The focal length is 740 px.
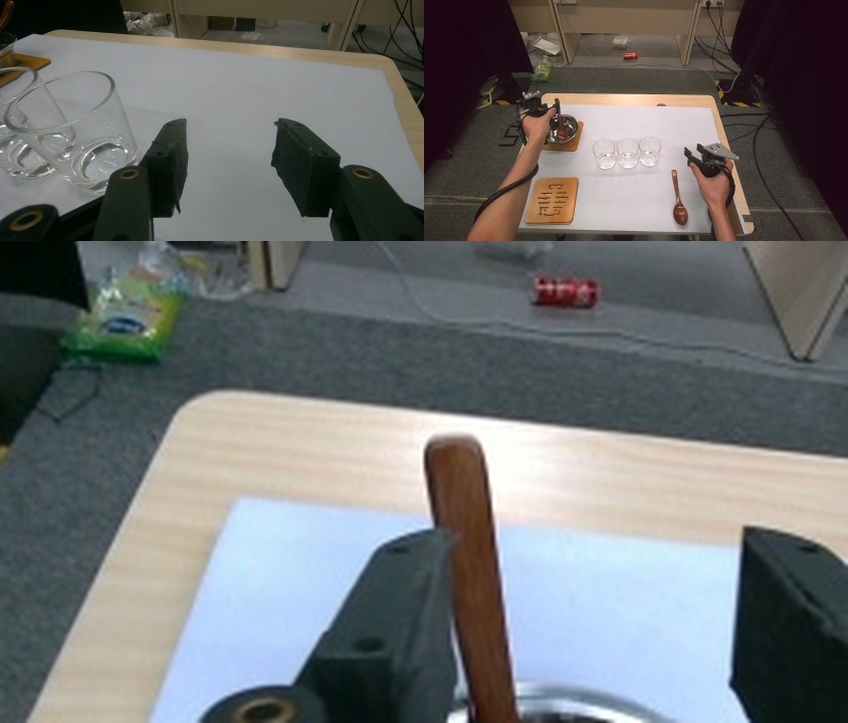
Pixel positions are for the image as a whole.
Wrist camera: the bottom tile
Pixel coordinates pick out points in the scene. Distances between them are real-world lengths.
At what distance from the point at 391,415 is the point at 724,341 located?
1.508m

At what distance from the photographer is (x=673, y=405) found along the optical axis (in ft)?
4.810

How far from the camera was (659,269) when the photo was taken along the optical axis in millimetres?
1880

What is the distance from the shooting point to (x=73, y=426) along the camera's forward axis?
4.260 feet

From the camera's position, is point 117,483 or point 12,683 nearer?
point 12,683

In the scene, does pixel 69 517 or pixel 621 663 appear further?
pixel 69 517

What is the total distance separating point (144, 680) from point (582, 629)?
15.2 centimetres

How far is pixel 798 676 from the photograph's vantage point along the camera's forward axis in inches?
3.04

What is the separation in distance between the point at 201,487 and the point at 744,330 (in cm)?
166.6

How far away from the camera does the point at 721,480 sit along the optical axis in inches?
13.80

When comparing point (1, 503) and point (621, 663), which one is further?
point (1, 503)

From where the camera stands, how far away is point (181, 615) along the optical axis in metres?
0.283

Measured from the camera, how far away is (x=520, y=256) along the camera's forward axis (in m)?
1.854

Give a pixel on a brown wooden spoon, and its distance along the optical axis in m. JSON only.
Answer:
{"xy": [486, 687], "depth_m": 0.173}

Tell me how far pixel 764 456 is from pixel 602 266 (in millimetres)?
1621

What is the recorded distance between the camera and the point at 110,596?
289mm

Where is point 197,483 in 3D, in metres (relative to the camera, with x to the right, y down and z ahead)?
(-0.094, 0.001, 0.332)

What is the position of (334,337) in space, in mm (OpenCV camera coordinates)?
(-172, -286, 1540)
